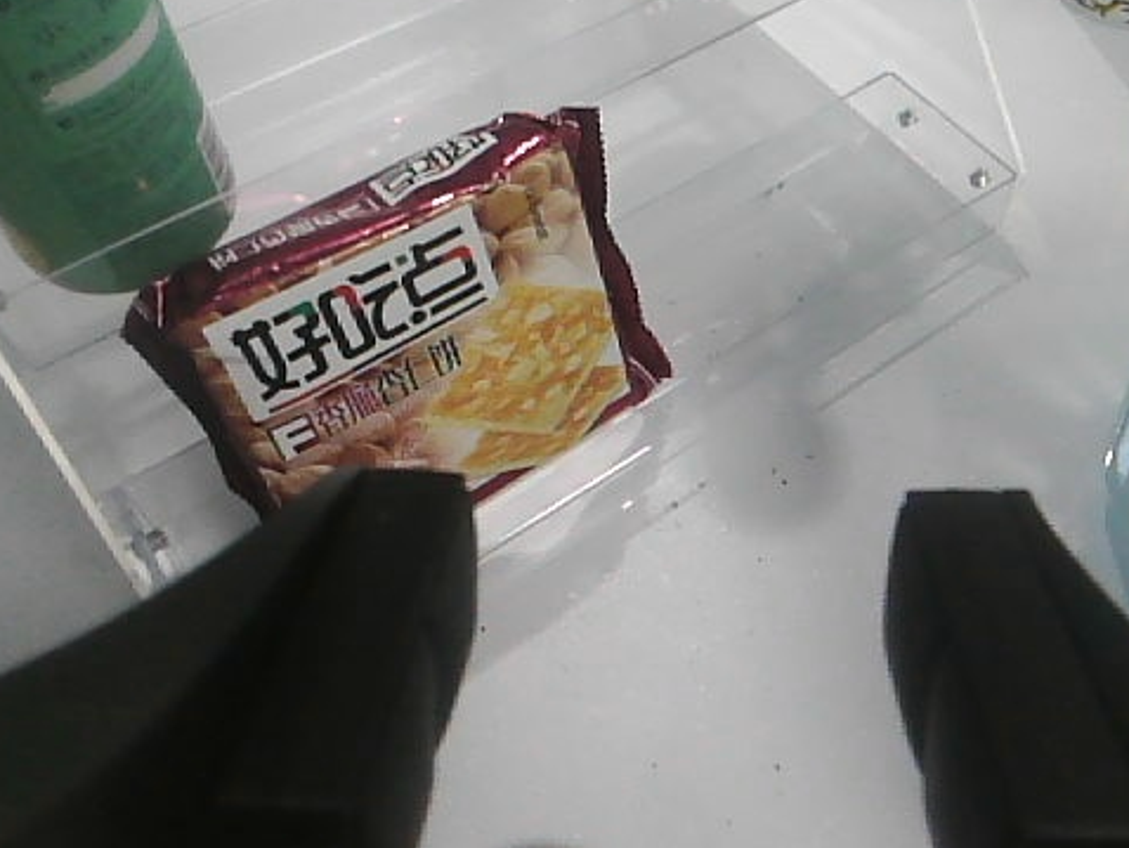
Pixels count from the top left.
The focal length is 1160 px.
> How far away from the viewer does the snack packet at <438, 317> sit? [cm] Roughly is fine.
Close to 35 cm.
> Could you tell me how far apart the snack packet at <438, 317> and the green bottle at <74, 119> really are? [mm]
It's about 108 mm.
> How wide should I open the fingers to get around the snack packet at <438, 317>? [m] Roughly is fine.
About 0.13 m across.
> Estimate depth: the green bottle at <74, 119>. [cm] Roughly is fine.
Roughly 29 cm from the viewpoint.
